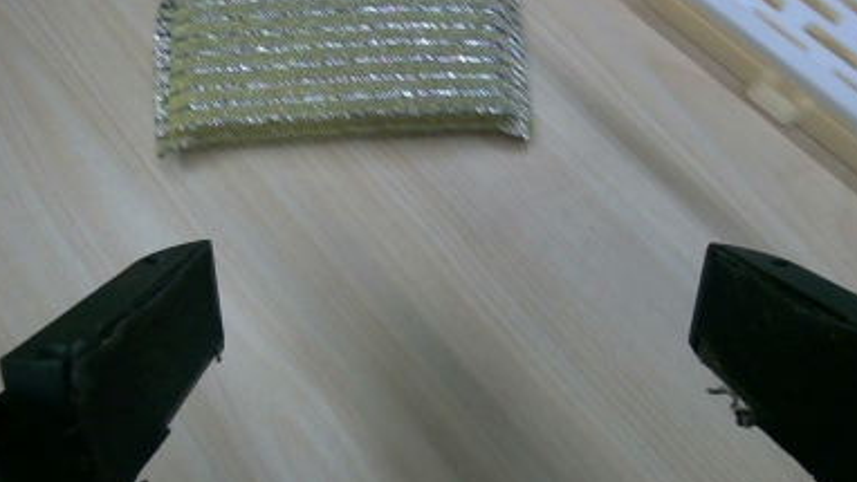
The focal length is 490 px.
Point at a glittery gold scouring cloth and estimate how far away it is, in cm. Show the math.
Position in the image: (319, 48)
Endpoints: (158, 55), (522, 41)
Apparent span = √((522 - 158)² + (55 - 41)²) = 364 px
True span ≈ 13.7 cm
Distance from the camera = focal length × true span / apparent span = 490 × 13.7 / 364 = 18.4 cm
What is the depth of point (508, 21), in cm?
18.4
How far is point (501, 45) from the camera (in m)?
0.181
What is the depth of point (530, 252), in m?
0.161
